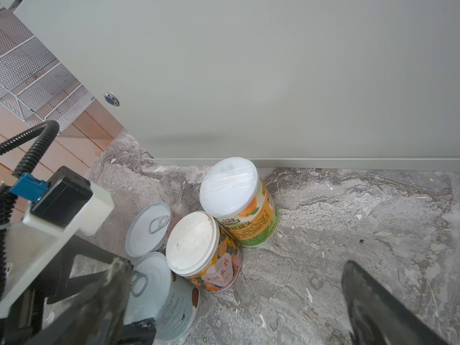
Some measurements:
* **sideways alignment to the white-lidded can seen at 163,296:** left: 7.2 centimeters
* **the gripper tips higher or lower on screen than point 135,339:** higher
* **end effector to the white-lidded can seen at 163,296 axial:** 8.0 centimeters
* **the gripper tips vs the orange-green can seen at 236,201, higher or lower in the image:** lower
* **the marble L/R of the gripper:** right
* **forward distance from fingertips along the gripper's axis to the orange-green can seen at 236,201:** 12.5 centimeters
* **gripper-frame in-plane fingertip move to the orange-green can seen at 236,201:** right: 0.3 centimeters, down: 6.7 centimeters
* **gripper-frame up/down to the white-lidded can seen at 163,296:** down: 14.6 centimeters
